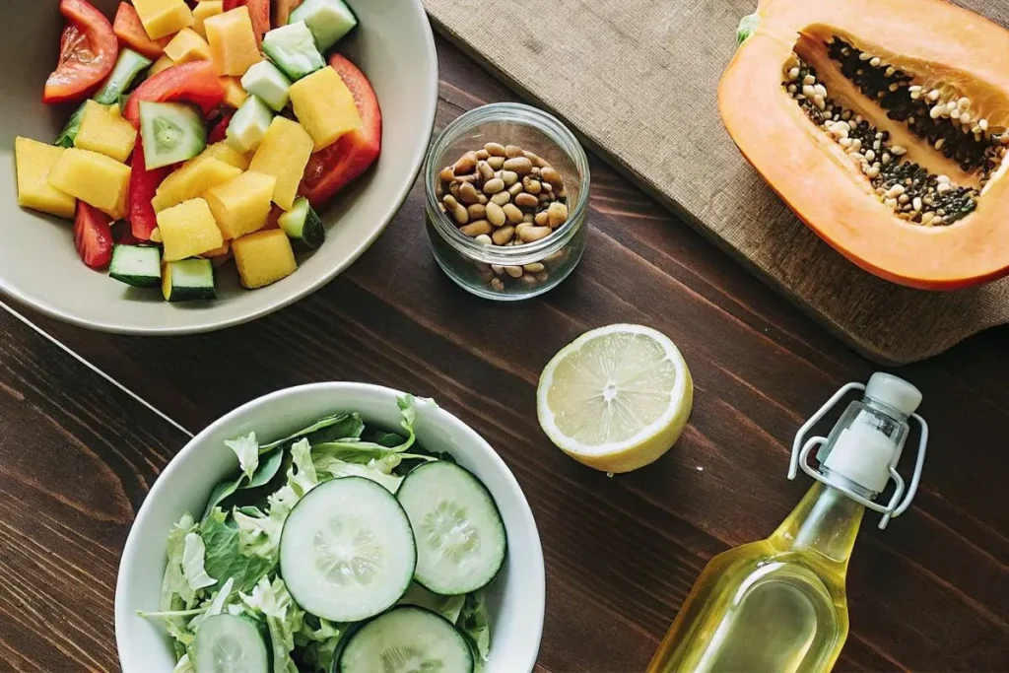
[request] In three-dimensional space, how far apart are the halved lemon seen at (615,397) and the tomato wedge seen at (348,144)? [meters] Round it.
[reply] 0.15 meters
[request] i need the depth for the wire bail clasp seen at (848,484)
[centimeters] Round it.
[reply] 53 centimeters
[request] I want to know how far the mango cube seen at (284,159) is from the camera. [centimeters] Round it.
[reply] 54 centimeters
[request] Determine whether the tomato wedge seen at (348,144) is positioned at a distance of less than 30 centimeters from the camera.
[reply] no
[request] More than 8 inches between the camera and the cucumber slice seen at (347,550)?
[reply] yes
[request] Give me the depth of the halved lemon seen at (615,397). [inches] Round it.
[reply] 22 inches
